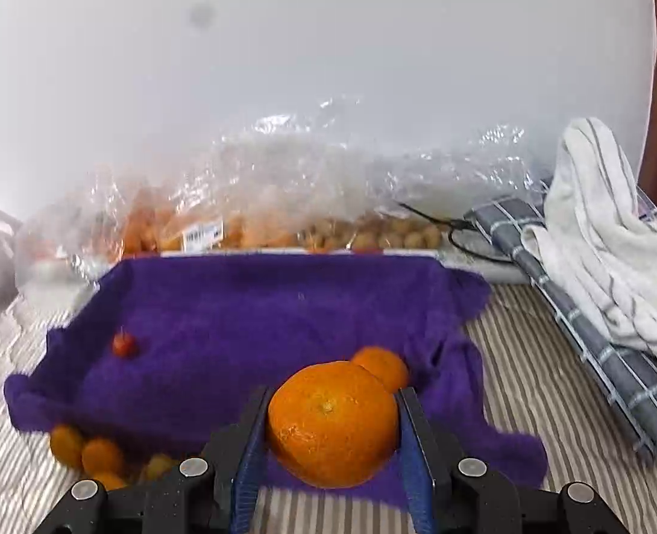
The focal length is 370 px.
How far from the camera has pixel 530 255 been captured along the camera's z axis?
0.978ft

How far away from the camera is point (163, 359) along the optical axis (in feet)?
0.94

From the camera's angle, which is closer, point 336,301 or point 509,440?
point 509,440

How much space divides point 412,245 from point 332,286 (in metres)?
0.11

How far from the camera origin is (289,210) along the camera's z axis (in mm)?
414

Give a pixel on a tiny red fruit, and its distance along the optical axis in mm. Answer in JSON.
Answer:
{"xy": [125, 346], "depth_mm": 283}

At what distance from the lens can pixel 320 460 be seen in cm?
9.0

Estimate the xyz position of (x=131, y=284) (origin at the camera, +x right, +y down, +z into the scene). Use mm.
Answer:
(-213, 15, 361)

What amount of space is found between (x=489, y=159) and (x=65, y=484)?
0.47m

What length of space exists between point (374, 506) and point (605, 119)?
0.55 m

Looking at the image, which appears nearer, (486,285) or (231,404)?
(231,404)

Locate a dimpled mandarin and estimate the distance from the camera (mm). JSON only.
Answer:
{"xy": [332, 425], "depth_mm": 93}

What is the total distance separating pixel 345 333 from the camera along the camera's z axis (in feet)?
0.98

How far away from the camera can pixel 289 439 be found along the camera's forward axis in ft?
0.31

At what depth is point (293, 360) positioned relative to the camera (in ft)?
0.91

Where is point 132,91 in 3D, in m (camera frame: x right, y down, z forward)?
(-0.266, -0.246, 0.419)

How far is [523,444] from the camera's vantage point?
0.17 meters

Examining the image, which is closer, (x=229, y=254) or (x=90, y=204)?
(x=229, y=254)

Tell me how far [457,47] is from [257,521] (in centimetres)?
49.5
